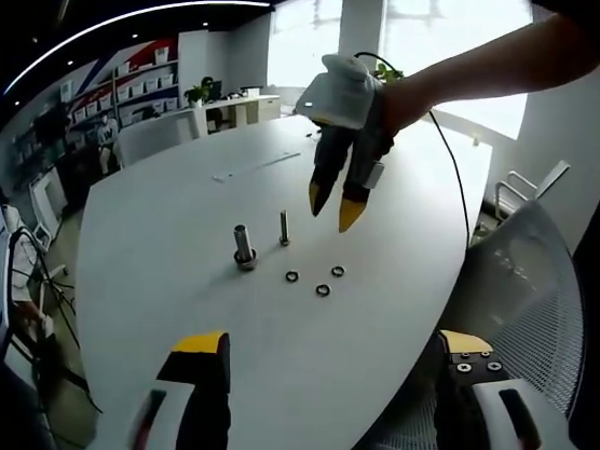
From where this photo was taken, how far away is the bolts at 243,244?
0.305 m.
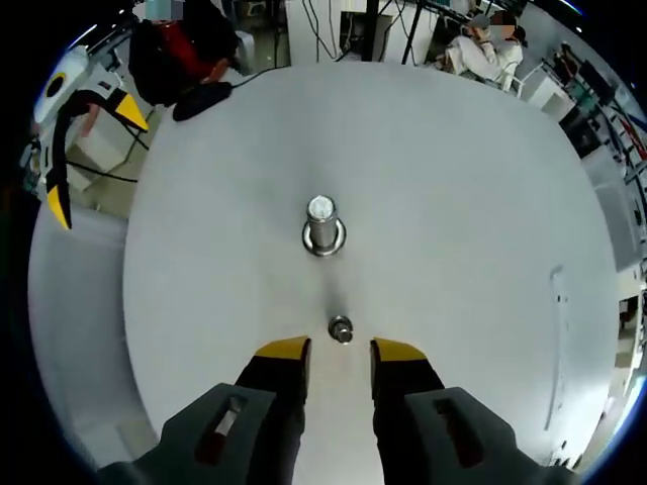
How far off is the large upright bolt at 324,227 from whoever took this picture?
0.135 m.
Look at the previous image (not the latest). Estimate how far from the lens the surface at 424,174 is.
0.644 m.
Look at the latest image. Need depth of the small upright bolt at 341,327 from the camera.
0.160 m.
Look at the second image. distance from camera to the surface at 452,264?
0.188 m.
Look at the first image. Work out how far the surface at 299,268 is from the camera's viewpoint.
0.331 m.
